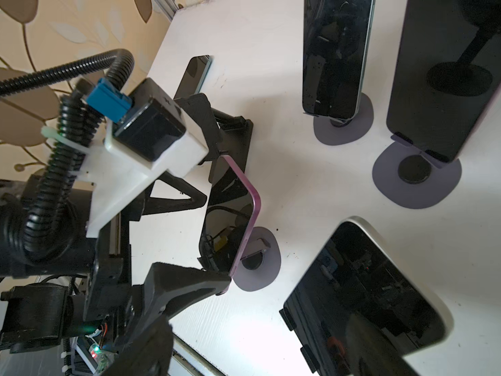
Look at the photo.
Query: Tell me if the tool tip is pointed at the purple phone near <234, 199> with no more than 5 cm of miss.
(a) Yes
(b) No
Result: a
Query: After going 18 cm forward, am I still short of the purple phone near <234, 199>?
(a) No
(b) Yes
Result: a
